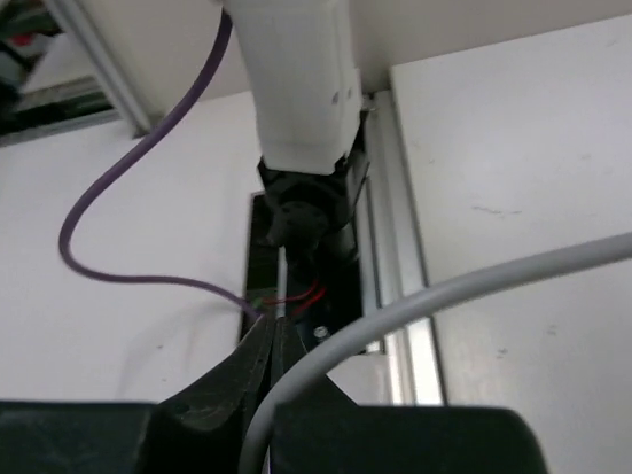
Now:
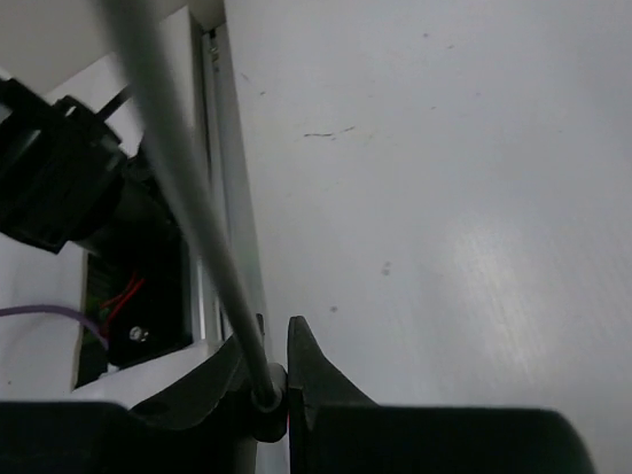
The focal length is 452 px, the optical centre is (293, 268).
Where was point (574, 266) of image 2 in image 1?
out of view
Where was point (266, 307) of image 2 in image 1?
[439, 336]
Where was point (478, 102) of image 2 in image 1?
[630, 222]
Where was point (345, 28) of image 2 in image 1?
[511, 131]
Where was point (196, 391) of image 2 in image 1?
on the gripper
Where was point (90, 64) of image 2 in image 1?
[253, 88]
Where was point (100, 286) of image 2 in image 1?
[265, 283]
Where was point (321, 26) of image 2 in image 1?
[488, 123]
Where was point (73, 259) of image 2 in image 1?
[236, 254]
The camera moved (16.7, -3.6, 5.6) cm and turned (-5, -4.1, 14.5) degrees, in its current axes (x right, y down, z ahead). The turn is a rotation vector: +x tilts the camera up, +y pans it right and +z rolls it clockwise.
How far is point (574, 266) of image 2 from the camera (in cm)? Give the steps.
Match in image 1: out of view, so can't triangulate
Depth ~ 22.5 cm
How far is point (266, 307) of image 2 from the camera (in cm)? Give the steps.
Match in image 1: (439, 336)
Lens distortion: small
Without the rotation = (439, 336) rotated by (5, 4.1, -14.5) degrees = (482, 254)
Parallax in x = 482 - 266 = 216 px
Pixels from centre = 482 - 293 = 189 px
Depth = (focal length * move right - pixels from centre * move ahead) / parallax = (452 * 16.7 - 189 * 5.6) / 216 = (7548.4 - 1058.4) / 216 = 6490 / 216 = 30.0 cm
